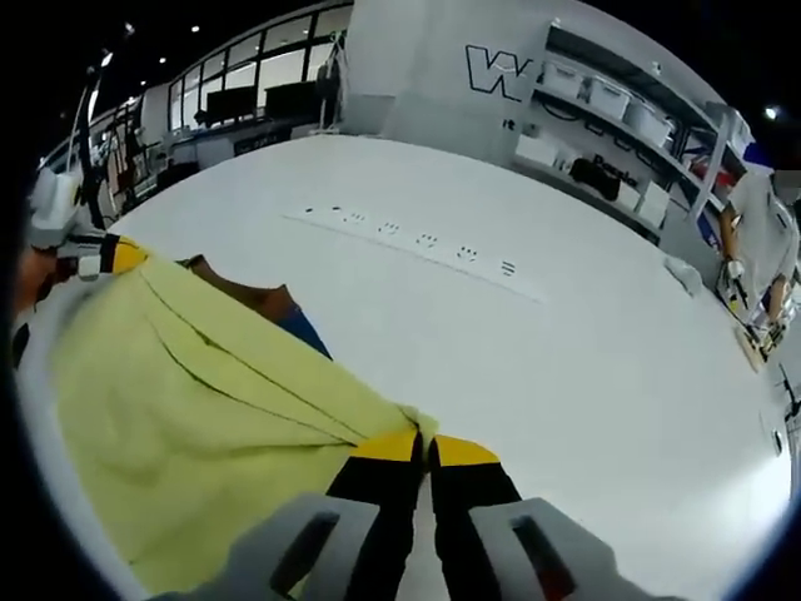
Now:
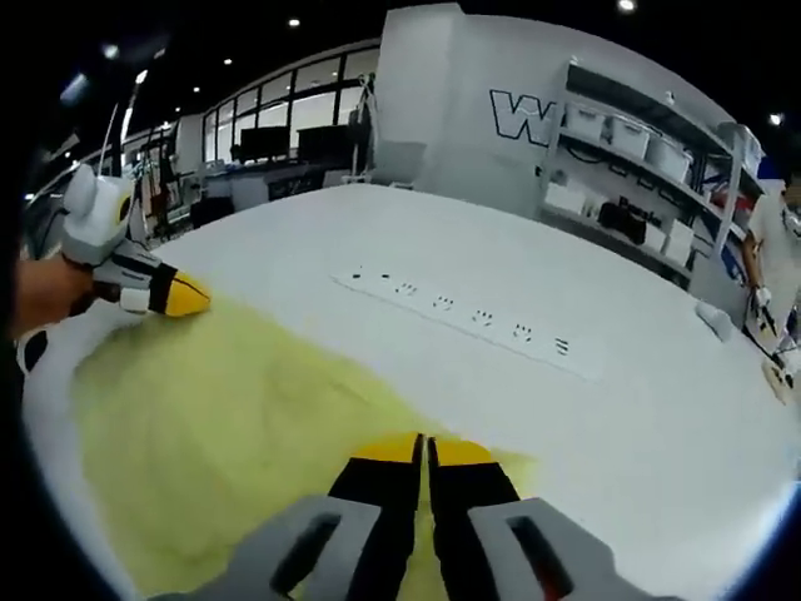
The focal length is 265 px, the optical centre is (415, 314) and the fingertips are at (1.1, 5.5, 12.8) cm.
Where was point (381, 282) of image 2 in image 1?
[331, 214]
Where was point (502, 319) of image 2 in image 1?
[447, 242]
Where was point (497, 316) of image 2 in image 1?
[442, 239]
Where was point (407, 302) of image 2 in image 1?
[355, 230]
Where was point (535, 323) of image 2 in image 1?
[481, 248]
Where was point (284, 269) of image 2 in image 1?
[242, 212]
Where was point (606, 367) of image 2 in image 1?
[557, 294]
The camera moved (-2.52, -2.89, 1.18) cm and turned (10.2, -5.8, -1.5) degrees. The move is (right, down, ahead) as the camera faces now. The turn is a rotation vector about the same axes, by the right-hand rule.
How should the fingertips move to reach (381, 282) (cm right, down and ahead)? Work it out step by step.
In image 1: (331, 214)
Lens distortion: too large to triangulate
Depth by eye ≈ 28.6 cm
Right of the camera = (x − centre x) × depth / focal length = (381 − 415) × 28.6 / 265 = -3.7 cm
Down from the camera = (y − centre y) × depth / focal length = (282 − 314) × 28.6 / 265 = -3.5 cm
From the fingertips = (right, down, depth) − fingertips = (-3.7, -3.5, 28.6) − (1.1, 5.5, 12.8) = (-4.8, -9.0, 15.8) cm
Between the fingers? no
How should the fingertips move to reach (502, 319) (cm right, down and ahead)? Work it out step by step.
In image 1: (447, 242)
Lens distortion: too large to triangulate
Depth by eye ≈ 25.2 cm
Right of the camera ≈ 8.6 cm
Down from the camera ≈ 0.6 cm
From the fingertips = (right, down, depth) − fingertips = (8.6, 0.6, 25.2) − (1.1, 5.5, 12.8) = (7.5, -4.9, 12.4) cm
Between the fingers? no
